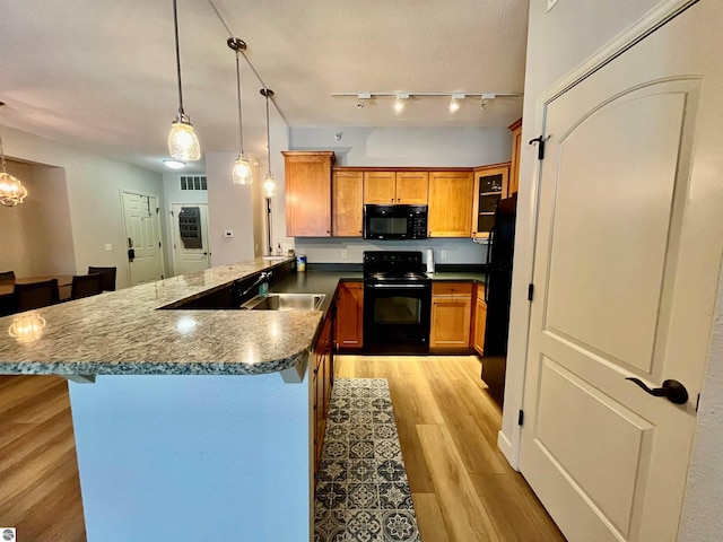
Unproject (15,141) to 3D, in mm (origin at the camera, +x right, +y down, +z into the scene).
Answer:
(-4569, -1707, 3727)

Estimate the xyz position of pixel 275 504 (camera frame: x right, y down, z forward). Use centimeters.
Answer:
(-29, 79, 95)

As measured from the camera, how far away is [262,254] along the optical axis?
226 inches

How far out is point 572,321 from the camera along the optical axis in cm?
129

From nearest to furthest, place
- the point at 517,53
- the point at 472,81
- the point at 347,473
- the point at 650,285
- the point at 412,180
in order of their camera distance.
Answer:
the point at 650,285 < the point at 347,473 < the point at 517,53 < the point at 472,81 < the point at 412,180

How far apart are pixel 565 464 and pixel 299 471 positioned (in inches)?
49.3

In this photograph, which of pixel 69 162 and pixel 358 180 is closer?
pixel 358 180

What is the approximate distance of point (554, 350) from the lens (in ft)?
4.62

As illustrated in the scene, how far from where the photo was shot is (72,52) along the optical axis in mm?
2139

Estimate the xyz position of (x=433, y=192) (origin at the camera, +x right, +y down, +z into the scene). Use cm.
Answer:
(88, -96, 345)

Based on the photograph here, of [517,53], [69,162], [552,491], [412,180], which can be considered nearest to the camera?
[552,491]

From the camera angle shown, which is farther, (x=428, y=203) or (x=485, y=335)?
(x=428, y=203)

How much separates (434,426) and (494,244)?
5.05 ft

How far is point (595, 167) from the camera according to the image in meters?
1.17

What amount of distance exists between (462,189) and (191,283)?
305cm

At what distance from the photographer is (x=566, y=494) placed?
132 centimetres

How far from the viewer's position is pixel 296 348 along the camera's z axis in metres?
0.78

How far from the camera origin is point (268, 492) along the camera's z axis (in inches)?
37.2

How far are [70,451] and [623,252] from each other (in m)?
3.22

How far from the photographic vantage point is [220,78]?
2490 millimetres

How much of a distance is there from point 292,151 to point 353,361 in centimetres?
259

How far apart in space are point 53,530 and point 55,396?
1.61 metres

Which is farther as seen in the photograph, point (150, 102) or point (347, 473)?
point (150, 102)
